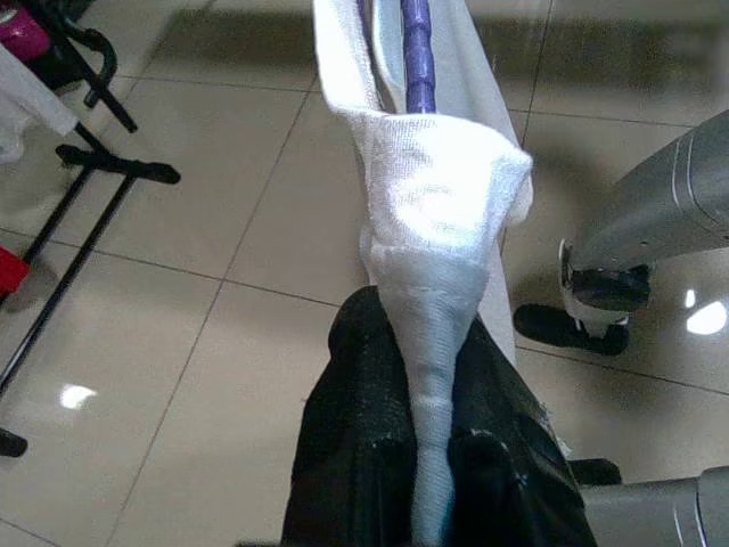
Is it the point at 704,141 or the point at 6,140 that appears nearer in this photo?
the point at 704,141

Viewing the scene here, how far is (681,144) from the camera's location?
0.384 m

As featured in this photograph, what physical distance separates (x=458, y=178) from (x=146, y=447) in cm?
94.4

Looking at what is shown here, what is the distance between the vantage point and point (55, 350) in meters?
0.940

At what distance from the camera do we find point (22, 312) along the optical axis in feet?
3.236

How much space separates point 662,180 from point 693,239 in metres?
0.061

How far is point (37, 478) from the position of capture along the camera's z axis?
846mm

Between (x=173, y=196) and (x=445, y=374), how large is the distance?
1.120 meters

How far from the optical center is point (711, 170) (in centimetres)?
35.4

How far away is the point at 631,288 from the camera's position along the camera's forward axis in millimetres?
516

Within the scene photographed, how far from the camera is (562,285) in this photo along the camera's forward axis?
0.610 m

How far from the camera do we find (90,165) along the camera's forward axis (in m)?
1.121

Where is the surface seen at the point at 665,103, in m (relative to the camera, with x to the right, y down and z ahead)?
(0.642, -0.366, 0.996)

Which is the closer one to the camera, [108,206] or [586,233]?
[586,233]

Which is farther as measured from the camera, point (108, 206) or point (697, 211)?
point (108, 206)

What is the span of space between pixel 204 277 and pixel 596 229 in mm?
756

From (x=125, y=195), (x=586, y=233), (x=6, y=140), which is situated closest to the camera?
(x=586, y=233)

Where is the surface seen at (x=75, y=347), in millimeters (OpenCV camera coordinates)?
(-602, 154, 937)

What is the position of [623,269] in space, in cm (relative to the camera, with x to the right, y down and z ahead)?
(28.1, -0.3, 50.9)

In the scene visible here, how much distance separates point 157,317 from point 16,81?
483mm

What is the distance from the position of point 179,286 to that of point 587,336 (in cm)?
78.6

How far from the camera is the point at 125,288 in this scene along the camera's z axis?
3.201 feet

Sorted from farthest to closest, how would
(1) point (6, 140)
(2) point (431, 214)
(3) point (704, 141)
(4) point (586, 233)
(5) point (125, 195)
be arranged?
(5) point (125, 195) → (1) point (6, 140) → (4) point (586, 233) → (3) point (704, 141) → (2) point (431, 214)
